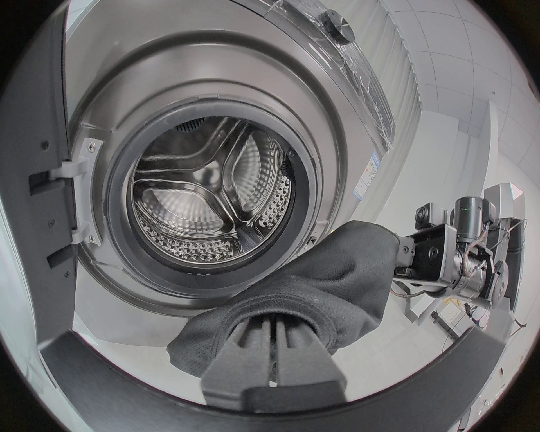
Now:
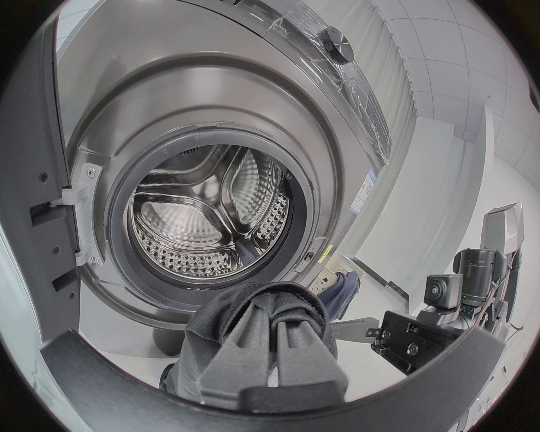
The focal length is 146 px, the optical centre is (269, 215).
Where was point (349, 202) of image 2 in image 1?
[352, 185]
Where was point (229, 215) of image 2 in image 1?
[230, 202]
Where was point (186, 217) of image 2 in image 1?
[188, 205]
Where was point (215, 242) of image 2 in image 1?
[217, 230]
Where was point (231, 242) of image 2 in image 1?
[233, 230]
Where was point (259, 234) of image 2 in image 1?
[261, 222]
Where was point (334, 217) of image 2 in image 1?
[338, 200]
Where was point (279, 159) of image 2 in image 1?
[280, 133]
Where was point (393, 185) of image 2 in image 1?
[396, 178]
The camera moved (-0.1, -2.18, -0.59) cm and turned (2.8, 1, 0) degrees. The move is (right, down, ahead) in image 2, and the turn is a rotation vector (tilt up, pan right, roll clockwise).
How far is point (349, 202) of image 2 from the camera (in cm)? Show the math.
In image 1: (352, 185)
Lens distortion: too large to triangulate
Depth by eye ≈ 29.3 cm
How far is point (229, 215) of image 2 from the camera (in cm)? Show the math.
In image 1: (230, 202)
Lens distortion: small
Corrected for the turn = (230, 202) rotated by (-2.8, -1, 0) degrees = (227, 209)
Parallax in y = 209 - 215 = -6 px, too small to triangulate
Depth by eye ≈ 49.6 cm
